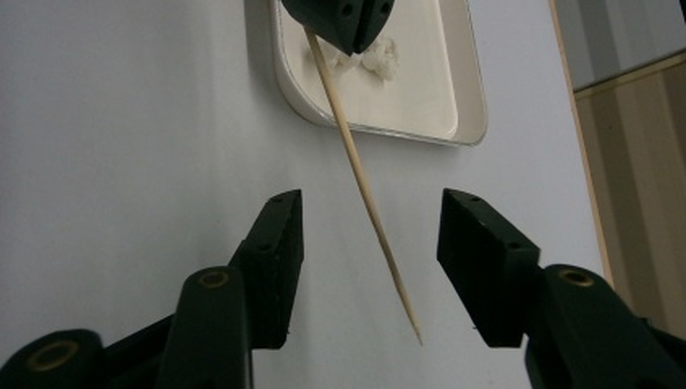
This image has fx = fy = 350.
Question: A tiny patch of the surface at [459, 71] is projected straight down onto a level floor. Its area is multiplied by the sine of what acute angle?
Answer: 22°

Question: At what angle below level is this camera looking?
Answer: 50°

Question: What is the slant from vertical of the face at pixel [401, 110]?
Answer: 89°

